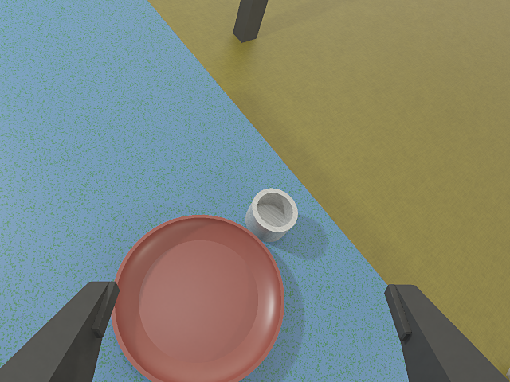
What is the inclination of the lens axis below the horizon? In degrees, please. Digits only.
57
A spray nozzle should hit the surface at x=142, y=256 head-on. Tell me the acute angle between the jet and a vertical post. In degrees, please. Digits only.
35
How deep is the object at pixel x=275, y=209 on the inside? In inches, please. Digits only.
0.8
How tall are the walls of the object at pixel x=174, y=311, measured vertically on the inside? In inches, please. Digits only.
0.6
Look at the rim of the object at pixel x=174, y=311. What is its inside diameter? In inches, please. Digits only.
5.1
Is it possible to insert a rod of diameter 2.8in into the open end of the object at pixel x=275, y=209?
No.
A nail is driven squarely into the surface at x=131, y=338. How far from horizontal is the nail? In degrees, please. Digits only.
52
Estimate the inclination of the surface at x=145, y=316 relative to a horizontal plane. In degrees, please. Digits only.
0
